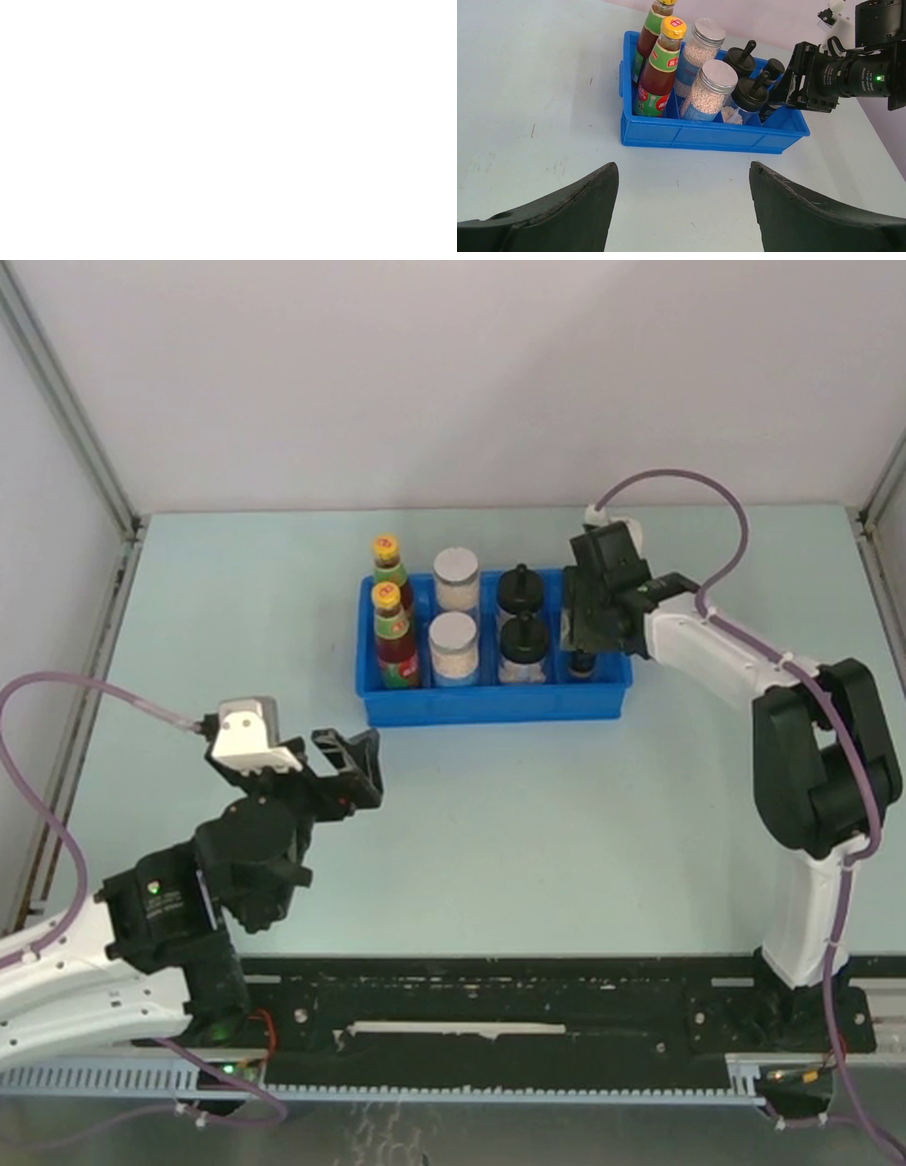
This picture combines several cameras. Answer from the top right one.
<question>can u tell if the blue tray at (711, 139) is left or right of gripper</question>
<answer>The lateral correction needed for the blue tray at (711, 139) is to the right.</answer>
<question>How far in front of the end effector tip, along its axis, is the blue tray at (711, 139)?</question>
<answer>Along the gripper's pointing direction, the blue tray at (711, 139) lies ahead of the fingertips by 19.4 centimeters.</answer>
